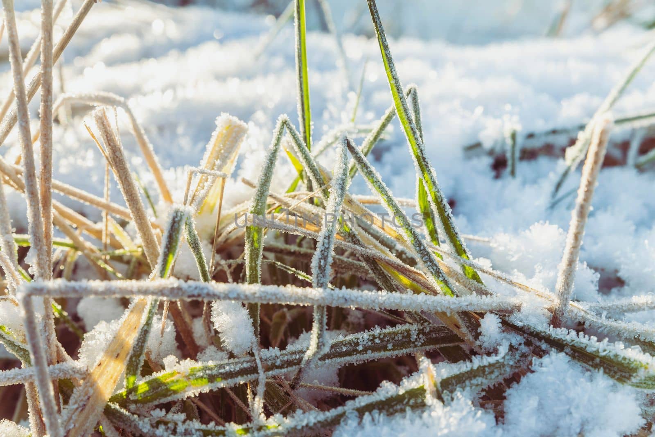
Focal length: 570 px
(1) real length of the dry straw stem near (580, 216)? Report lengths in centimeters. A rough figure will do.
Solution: 6 centimeters
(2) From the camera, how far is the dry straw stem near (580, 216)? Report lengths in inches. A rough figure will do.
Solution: 6 inches
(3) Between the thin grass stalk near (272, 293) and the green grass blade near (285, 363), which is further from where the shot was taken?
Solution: the green grass blade
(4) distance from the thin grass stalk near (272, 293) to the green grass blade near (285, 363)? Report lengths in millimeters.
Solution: 34 millimeters
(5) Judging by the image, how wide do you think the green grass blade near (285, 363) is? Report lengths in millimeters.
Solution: 6 millimeters
